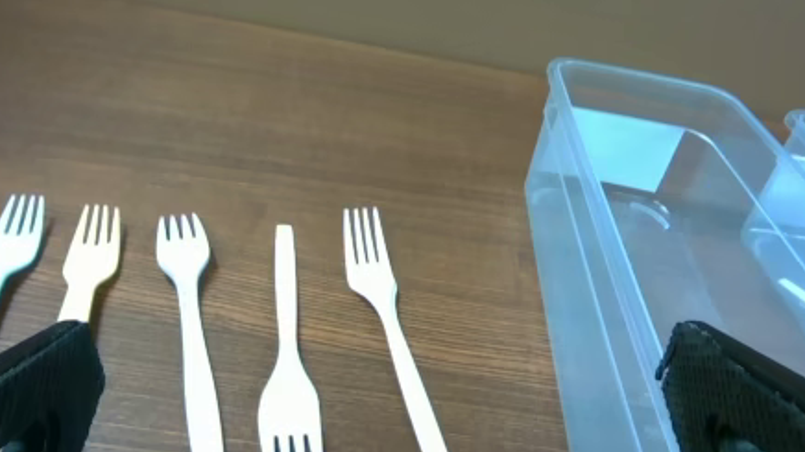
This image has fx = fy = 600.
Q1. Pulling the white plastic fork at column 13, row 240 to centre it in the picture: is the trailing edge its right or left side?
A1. left

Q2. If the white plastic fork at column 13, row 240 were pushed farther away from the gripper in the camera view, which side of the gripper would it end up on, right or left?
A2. left

